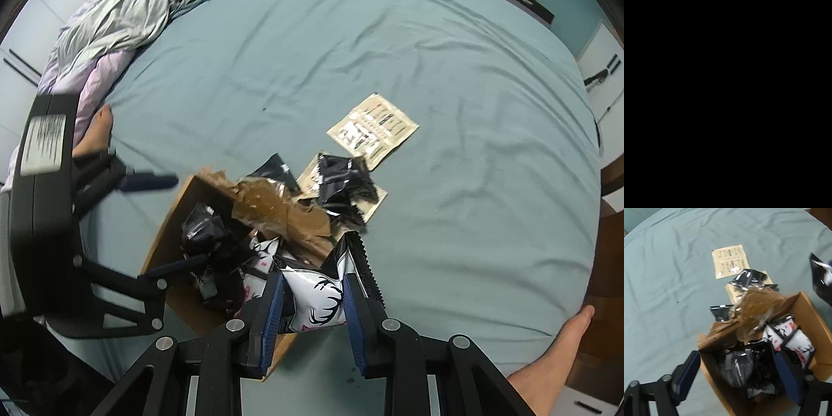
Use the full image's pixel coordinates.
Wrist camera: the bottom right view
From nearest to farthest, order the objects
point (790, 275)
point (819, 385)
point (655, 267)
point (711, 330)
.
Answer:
point (819, 385) < point (711, 330) < point (790, 275) < point (655, 267)

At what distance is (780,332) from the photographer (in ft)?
0.586

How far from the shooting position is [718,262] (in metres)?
0.278

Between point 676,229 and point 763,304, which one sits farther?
point 676,229

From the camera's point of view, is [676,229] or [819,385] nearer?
[819,385]

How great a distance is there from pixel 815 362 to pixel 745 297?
175 mm

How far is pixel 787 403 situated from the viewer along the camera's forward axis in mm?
116

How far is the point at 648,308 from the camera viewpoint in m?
0.269

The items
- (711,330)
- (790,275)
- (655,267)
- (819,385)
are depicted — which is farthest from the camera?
(655,267)

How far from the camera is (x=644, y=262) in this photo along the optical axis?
338mm

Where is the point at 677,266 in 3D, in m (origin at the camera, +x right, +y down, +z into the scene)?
(-0.135, -0.120, 0.296)

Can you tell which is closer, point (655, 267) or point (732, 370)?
point (732, 370)

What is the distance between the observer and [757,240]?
0.288 meters

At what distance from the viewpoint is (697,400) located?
19.0 cm

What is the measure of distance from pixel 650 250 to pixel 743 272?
0.370 m

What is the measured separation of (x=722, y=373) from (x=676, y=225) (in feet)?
1.760

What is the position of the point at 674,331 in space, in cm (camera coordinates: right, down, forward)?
(-11.1, 3.9, 24.0)

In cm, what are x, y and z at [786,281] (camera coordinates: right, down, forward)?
(12.2, -6.6, 23.8)

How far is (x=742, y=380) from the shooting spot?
15.7cm

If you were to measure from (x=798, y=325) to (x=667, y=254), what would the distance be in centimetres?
39.4

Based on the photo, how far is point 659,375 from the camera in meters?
0.214

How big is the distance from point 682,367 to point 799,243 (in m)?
0.380

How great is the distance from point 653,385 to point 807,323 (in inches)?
8.07
